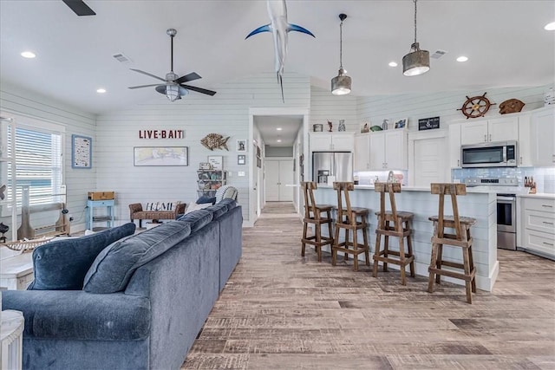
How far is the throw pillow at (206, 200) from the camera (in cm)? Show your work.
Endpoints: (195, 201), (215, 201)
Physical span ~ 36.4 cm
Span in pixels = 215 - 195 = 20 px
Focal length ~ 270 px
Depth = focal length * physical span / span in pixels = 270 * 36.4 / 20 = 491.4 cm
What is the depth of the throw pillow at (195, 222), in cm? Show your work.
Endpoints: (177, 220), (213, 216)
Physical span ~ 28.3 cm
Span in pixels = sqrt((213 - 177)**2 + (220 - 216)**2) = 36 px
Depth = focal length * physical span / span in pixels = 270 * 28.3 / 36 = 212.2 cm
